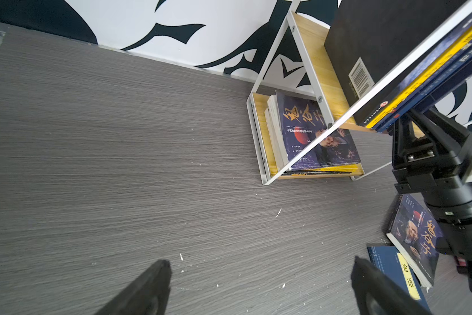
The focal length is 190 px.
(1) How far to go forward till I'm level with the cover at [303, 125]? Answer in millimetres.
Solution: 317 mm in the pointing direction.
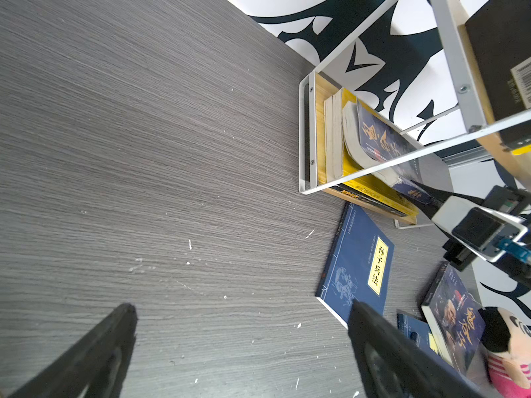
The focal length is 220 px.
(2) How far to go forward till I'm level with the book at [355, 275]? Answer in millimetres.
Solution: 199 mm in the pointing direction.
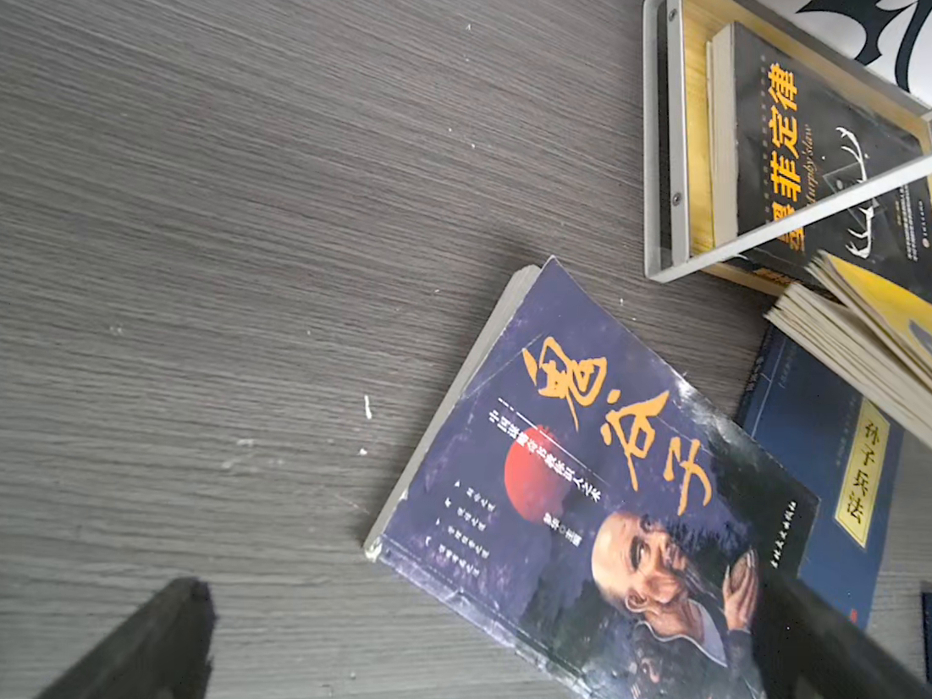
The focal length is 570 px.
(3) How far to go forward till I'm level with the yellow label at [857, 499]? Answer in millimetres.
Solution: 211 mm in the pointing direction.
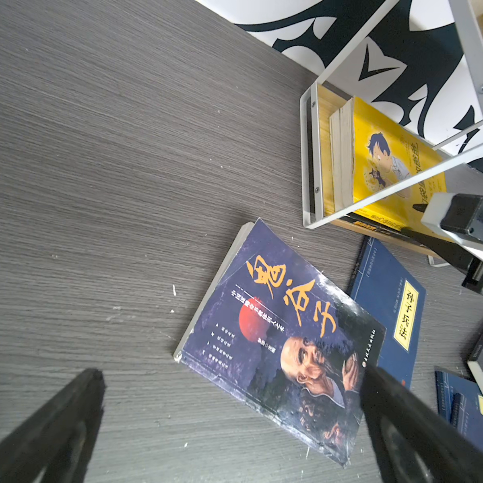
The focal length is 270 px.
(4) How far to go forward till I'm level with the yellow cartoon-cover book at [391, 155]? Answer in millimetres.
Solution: 293 mm in the pointing direction.
